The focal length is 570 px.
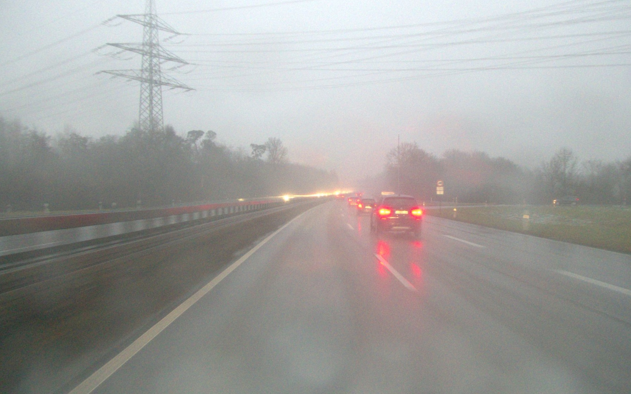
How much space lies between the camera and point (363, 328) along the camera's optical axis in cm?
658

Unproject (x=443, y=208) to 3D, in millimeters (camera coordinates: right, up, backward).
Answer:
(11778, -958, -52116)

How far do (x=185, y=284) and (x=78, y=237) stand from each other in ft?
7.11

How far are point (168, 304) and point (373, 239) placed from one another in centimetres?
1433

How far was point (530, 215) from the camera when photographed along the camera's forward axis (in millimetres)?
28122

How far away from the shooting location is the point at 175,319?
7116 millimetres

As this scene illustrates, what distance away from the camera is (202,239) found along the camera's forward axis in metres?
17.8

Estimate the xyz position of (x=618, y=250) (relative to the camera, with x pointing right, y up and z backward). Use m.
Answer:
(9.73, -1.65, -18.02)

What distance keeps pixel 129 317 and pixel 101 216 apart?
210 cm

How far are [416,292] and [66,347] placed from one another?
5.58m

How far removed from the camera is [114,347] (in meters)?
5.84

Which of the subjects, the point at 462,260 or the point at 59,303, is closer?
the point at 59,303

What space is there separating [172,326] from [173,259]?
687cm

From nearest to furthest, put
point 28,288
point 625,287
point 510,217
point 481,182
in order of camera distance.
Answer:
point 28,288
point 625,287
point 510,217
point 481,182

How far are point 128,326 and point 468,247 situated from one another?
156ft

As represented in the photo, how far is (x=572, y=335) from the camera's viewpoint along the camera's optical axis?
6.47m

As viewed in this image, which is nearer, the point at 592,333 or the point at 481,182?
the point at 592,333

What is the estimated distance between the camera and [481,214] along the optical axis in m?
51.5

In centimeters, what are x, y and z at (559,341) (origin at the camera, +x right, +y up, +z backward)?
(264, -149, -607)

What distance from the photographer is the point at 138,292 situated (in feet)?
28.8

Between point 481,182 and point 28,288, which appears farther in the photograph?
point 481,182

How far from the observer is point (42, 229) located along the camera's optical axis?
22.7ft

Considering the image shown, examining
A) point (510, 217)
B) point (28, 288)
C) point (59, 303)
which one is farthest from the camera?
point (510, 217)
